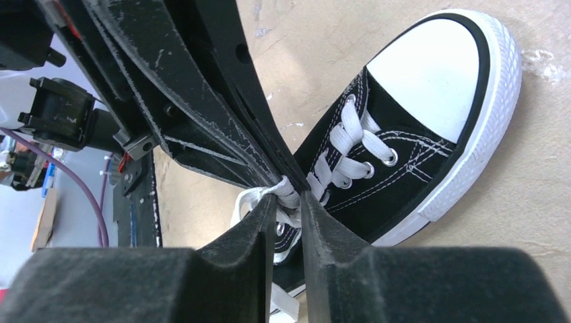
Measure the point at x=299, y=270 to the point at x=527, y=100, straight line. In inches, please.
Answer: 6in
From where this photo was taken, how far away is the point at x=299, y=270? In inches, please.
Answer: 7in
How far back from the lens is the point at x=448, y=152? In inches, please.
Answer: 5in
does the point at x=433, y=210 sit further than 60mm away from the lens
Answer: yes
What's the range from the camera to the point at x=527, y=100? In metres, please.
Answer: 0.14m
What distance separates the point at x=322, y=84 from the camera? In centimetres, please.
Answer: 24cm
